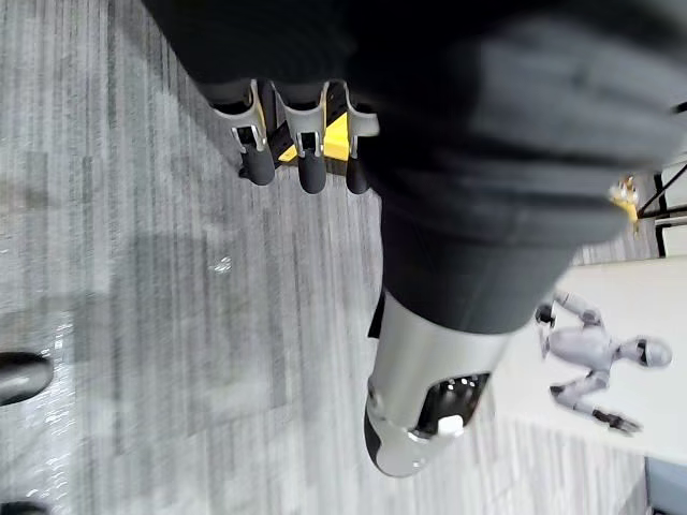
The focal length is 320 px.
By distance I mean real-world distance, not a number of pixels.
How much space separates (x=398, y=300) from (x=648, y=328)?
3.056ft

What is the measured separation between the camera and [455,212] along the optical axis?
0.053 meters

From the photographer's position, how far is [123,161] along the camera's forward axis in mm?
534

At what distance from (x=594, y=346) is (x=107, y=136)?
1.134 metres

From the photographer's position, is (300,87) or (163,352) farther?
(163,352)

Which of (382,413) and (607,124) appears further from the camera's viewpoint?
(382,413)

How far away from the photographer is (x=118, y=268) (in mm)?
509

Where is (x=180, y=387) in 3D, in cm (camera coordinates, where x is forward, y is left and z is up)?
(54.1, 29.2, -20.6)

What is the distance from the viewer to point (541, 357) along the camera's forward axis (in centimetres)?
94.4

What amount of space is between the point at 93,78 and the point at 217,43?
2.144 feet

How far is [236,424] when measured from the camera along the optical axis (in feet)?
1.908

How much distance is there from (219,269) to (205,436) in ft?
0.945

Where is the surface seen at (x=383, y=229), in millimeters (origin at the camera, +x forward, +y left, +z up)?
(68, -6, 8)

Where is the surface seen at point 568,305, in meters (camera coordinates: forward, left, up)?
(0.876, -0.578, -0.108)

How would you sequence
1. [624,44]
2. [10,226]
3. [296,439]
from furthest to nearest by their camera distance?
[296,439], [10,226], [624,44]

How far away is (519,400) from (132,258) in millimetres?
1090

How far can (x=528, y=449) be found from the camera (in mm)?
1131

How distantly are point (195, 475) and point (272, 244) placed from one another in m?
0.425

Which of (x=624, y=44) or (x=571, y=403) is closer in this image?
(x=624, y=44)

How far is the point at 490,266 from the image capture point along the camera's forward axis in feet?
0.185

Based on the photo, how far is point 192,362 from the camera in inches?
21.82

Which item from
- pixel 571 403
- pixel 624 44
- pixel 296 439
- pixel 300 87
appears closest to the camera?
pixel 624 44

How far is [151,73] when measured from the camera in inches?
22.17
